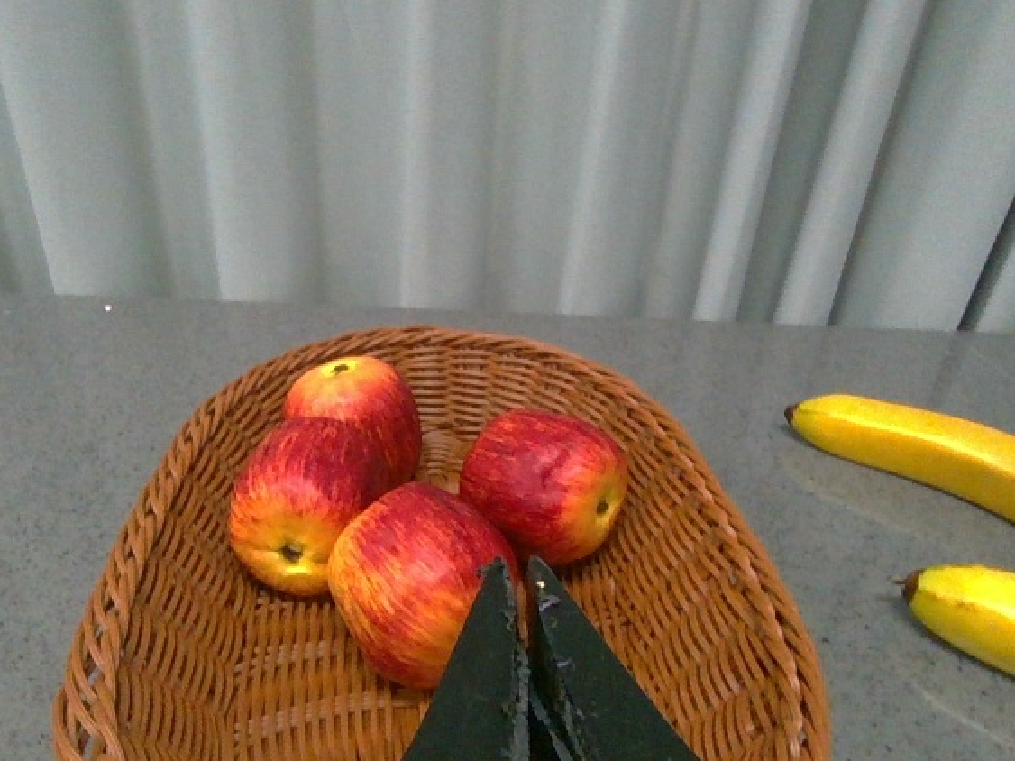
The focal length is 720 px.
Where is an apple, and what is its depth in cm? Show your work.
Position in the image: (408, 561)
Opposite edges: (359, 647), (468, 506)
Apparent size = √((468 - 359)² + (647 - 506)²) = 178 px
Real size ≈ 6.4 cm
Depth = focal length × real size / apparent size = 720 × 6.4 / 178 = 25.9 cm
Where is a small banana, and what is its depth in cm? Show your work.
Position in the image: (961, 457)
Opposite edges: (896, 474), (921, 408)
Apparent size = √((921 - 896)² + (474 - 408)²) = 71 px
Real size ≈ 4.2 cm
Depth = focal length × real size / apparent size = 720 × 4.2 / 71 = 42.6 cm
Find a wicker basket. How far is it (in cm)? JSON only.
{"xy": [224, 713], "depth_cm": 26.2}
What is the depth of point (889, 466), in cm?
43.0
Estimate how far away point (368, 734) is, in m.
0.260
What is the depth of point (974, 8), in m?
0.517
